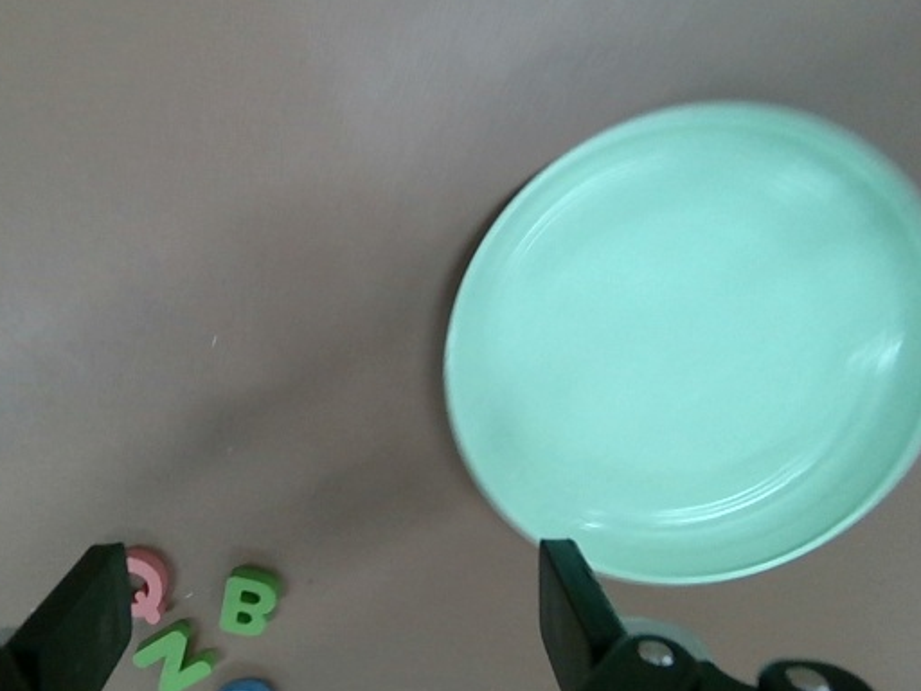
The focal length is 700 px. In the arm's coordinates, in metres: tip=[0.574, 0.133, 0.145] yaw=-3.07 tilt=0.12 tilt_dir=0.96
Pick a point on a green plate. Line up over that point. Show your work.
Green plate: pixel (697, 355)
Where the gripper would land: (376, 366)
Error right in the image ≈ 0.138 m
Error up in the image ≈ 0.006 m
Image right, in the arm's axes = (cos(yaw), sin(yaw)) = (cos(-3.07), sin(-3.07)) = (-0.997, -0.072)
Image up, in the arm's axes = (-sin(yaw), cos(yaw)) = (0.072, -0.997)
Move = error right × image right + error up × image up = 0.138 × (-0.997, -0.072) + 0.006 × (0.072, -0.997) = (-0.137, -0.016) m
Target = tip + move = (0.574, 0.133) + (-0.137, -0.016) = (0.437, 0.117) m
Distance to move = √((-0.137)² + (-0.016)²) = 0.138 m
Lined up before the move (within 0.02 m)? 0.138 ≥ 0.02, so no
